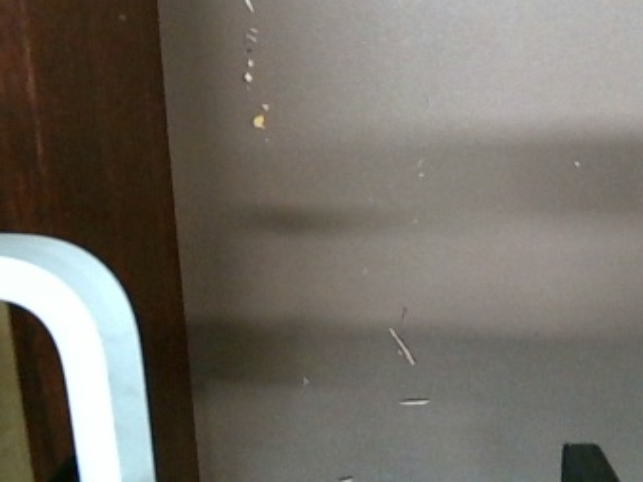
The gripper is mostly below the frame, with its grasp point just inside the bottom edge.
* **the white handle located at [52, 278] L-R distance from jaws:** 4.8 centimeters to the left.
